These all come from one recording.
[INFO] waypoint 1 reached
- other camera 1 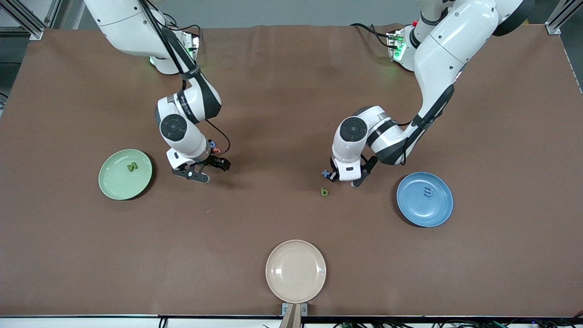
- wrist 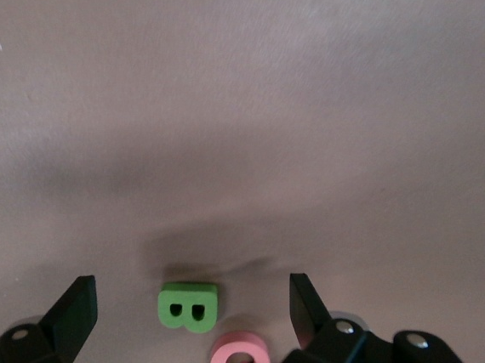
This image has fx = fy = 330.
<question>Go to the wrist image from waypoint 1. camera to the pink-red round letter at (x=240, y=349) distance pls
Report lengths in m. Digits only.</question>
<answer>0.177</answer>
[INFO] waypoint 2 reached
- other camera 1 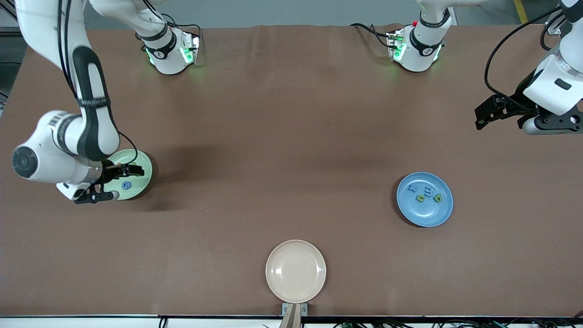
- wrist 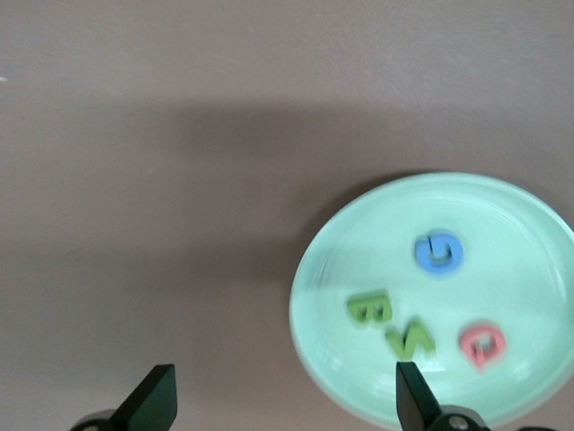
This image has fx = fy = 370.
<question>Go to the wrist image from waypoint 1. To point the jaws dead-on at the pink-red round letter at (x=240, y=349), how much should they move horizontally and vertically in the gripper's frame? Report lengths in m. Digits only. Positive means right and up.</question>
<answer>0.025, -0.044</answer>
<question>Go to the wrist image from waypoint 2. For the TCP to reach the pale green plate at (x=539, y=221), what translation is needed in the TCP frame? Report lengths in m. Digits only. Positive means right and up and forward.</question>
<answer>0.156, 0.059, 0.075</answer>
